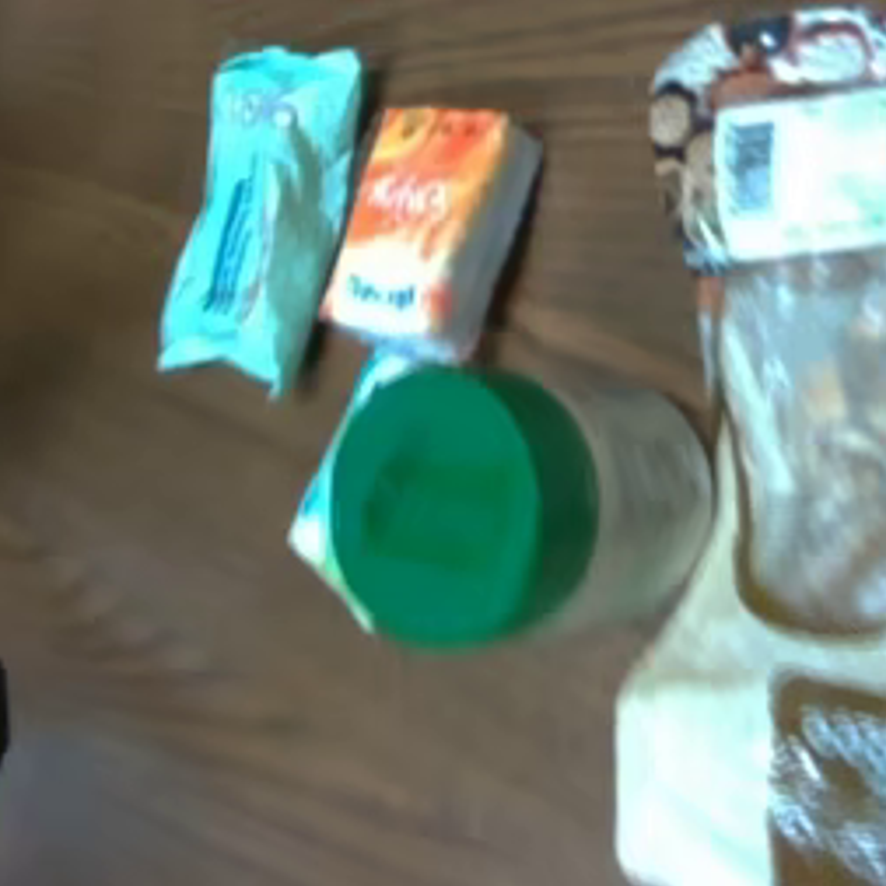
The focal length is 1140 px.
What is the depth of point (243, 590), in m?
0.427
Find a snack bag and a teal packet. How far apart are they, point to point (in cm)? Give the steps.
Snack bag: at (453, 166), depth ≈ 34.4 cm
Teal packet: at (281, 103), depth ≈ 40.8 cm
Gap across the image ≈ 7.2 cm
Depth gap = 40.8 - 34.4 = 6.4 cm
Total distance = √(gap across the image² + depth gap²) = √(7.2² + 6.4²) = 9.6 cm
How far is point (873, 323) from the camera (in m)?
0.262
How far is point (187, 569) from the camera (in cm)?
44.9
